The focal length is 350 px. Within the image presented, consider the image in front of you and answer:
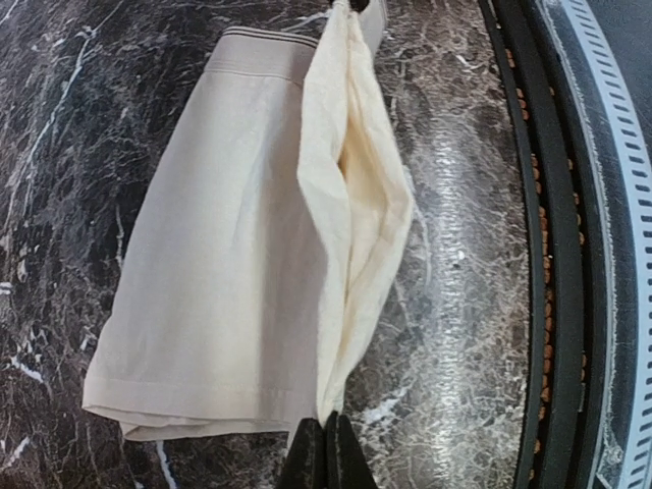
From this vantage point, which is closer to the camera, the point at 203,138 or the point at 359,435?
the point at 359,435

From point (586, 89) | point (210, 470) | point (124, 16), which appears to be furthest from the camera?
point (124, 16)

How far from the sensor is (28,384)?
0.17 metres

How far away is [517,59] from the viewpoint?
196 millimetres

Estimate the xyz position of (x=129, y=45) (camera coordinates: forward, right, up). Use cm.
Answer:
(22.1, -15.0, 16.1)

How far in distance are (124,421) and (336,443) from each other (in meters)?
0.15

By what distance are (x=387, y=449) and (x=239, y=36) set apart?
0.27m

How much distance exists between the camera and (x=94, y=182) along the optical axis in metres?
0.20

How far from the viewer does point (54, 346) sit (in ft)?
0.58

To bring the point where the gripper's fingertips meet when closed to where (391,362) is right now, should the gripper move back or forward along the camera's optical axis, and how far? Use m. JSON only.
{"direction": "forward", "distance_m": 0.073}

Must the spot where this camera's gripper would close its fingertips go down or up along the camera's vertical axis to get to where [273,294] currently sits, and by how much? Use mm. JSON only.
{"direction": "up", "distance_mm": 30}

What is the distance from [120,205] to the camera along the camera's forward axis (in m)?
0.19

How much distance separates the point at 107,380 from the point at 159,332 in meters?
0.05

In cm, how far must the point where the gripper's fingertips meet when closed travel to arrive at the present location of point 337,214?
6.9

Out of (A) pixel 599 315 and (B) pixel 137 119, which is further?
(B) pixel 137 119

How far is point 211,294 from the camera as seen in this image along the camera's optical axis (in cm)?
17.0

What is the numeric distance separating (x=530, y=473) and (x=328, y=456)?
16.3 cm

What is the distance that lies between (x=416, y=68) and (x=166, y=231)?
18.0 cm

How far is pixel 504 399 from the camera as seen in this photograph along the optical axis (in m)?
0.16

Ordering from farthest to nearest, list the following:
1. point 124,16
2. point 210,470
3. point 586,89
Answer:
point 124,16, point 586,89, point 210,470

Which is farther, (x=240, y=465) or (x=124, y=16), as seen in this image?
(x=124, y=16)

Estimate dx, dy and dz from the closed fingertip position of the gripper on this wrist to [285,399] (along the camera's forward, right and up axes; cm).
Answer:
(7.0, -1.8, -2.3)

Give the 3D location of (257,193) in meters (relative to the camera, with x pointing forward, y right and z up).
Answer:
(0.179, -0.031, 0.027)

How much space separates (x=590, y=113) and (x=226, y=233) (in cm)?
25.3

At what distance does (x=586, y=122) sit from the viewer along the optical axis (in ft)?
0.59

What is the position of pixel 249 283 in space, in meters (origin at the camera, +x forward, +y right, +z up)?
(0.172, -0.034, -0.019)

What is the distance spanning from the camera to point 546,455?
146mm
